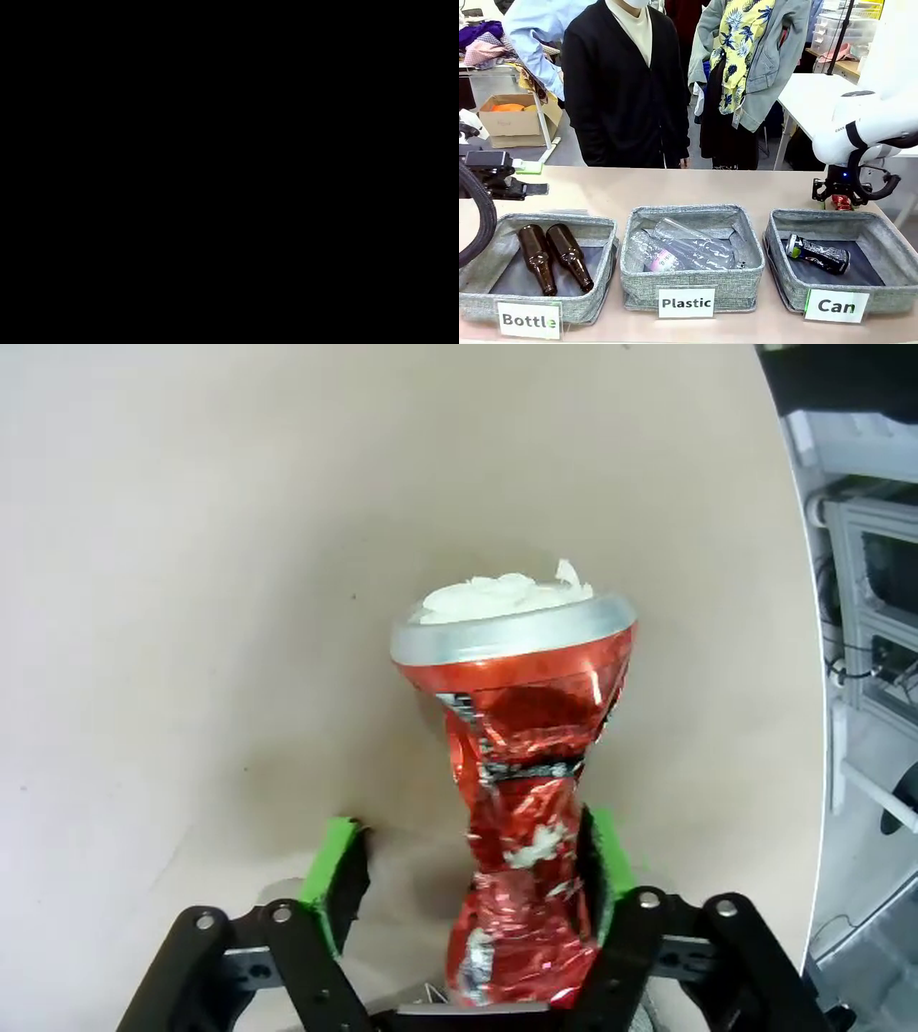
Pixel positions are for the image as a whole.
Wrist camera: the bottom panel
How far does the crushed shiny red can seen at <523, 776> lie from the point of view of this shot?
Its depth is about 4.1 inches.

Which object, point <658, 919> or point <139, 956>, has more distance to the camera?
It would be point <139, 956>.

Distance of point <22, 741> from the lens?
Maybe 4.7 inches.

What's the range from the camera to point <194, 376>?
Its depth is about 3.8 inches.

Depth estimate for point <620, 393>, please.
Estimated at 4.5 inches.

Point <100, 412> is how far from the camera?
3.6 inches.

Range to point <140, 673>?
Approximately 4.8 inches.

